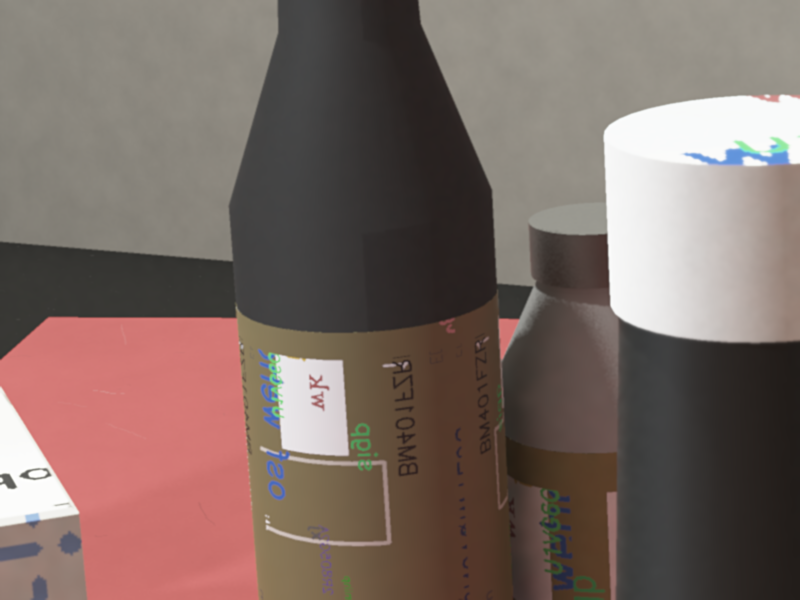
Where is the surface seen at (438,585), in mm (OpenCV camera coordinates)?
(9, 65, 643)

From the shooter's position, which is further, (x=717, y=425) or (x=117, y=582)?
(x=117, y=582)

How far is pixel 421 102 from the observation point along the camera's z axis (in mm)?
624

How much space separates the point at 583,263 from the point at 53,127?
3930 millimetres

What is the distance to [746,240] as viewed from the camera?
0.263 m

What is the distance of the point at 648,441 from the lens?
10.83 inches

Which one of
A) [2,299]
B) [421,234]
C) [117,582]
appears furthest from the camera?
[2,299]

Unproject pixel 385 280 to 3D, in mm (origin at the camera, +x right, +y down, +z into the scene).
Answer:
(-3, -4, 620)

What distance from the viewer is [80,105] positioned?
14.760ft

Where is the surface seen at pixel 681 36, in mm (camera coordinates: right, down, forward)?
(395, -369, 3985)

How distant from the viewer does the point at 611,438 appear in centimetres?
66.1

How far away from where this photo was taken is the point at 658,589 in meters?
0.278

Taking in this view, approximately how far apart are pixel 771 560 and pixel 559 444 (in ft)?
1.291

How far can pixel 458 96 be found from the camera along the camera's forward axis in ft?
13.704

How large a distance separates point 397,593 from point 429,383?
0.049 m

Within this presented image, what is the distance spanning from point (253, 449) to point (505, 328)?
37.9cm

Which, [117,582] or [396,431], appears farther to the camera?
[117,582]

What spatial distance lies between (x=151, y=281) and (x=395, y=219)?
3.757 m

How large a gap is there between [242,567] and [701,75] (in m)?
3.236

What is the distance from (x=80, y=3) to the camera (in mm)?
4446

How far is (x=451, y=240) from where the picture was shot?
2.052 feet

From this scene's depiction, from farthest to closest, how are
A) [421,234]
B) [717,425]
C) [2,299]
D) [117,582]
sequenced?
[2,299], [117,582], [421,234], [717,425]

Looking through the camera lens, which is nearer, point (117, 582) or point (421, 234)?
point (421, 234)
